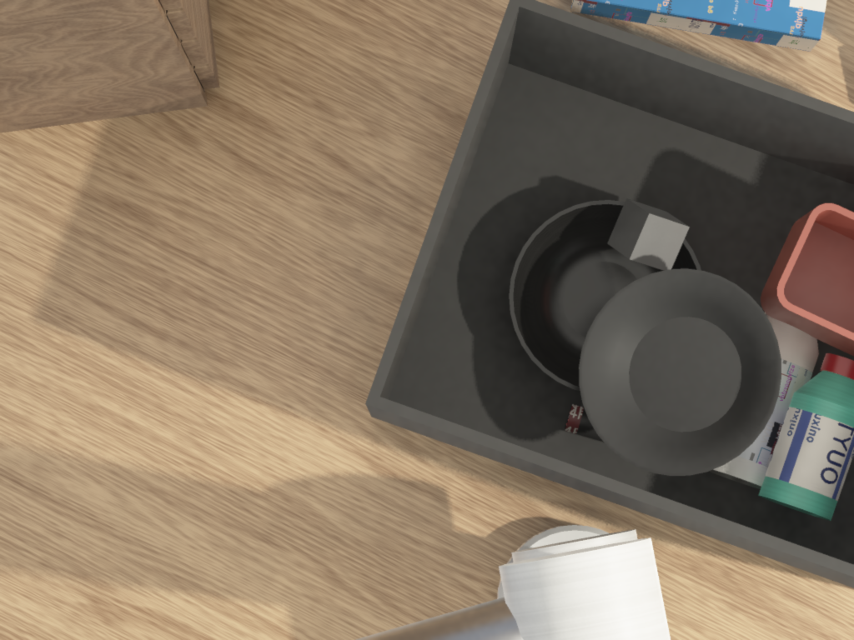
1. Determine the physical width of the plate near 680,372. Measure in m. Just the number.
0.15
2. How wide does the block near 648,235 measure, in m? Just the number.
0.05
